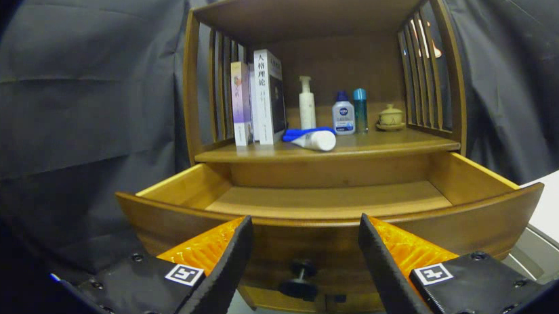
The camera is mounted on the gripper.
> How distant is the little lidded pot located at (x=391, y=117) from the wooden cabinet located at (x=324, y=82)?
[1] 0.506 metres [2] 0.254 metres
[2] 0.254 metres
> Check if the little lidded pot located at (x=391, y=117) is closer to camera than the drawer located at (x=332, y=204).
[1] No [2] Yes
[1] No
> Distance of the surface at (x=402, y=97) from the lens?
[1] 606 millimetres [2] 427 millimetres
[1] 606 millimetres
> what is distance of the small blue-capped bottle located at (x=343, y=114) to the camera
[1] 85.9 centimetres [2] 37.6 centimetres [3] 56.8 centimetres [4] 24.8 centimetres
[3] 56.8 centimetres
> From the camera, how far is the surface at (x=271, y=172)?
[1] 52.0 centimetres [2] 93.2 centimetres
[1] 52.0 centimetres
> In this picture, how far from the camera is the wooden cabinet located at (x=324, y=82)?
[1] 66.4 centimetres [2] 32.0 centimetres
[1] 66.4 centimetres
